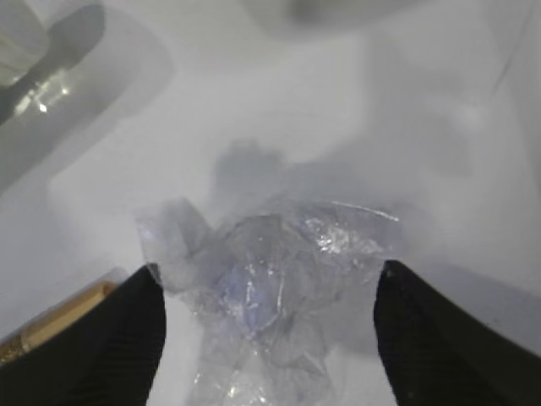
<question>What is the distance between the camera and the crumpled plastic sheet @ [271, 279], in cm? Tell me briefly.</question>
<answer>Roughly 12.6 cm from the viewpoint.</answer>
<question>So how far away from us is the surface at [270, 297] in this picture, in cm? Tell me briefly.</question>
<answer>That's 12.6 cm.</answer>
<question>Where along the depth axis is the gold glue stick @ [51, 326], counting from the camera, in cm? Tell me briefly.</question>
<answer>14.1 cm.</answer>
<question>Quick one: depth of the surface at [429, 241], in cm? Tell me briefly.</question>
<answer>It's about 13.5 cm away.</answer>
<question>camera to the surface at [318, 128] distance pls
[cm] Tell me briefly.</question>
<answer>Its depth is about 14.3 cm.</answer>
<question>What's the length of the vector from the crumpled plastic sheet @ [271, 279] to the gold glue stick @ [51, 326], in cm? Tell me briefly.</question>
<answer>About 7.8 cm.</answer>
